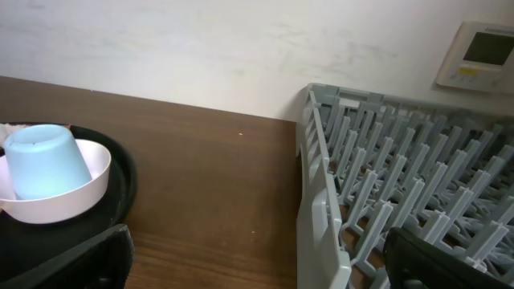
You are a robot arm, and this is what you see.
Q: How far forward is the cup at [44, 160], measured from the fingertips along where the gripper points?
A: 15.0 cm
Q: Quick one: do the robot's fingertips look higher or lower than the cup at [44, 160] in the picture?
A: lower
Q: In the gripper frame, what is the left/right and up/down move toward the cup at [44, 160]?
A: 20.7 cm to the left, then 4.9 cm down
